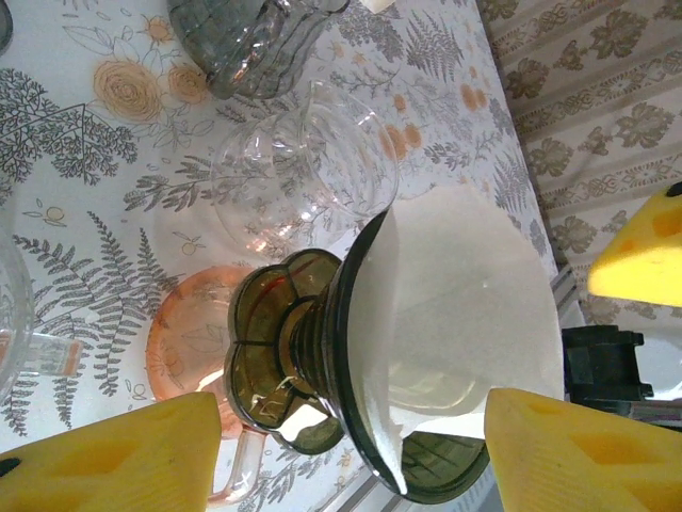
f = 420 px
**Can you tell how far the dark green dripper at x=288, y=352 is from the camera (inches)? Just the number.**
7.5

**Length of the straight line joining the pink cup at x=175, y=341 and the dark green dripper at x=288, y=352 (inches)? Just the number.**
3.7

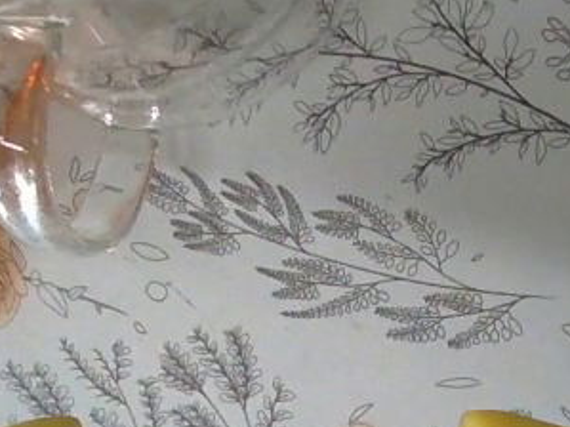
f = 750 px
**Can you tell how far the surface at x=549, y=65 is from the camera (inches)? Just the number.**
7.4

**Length of the straight line joining the surface at x=391, y=29 and the surface at x=549, y=65 (inches)? Just the number.**
1.6

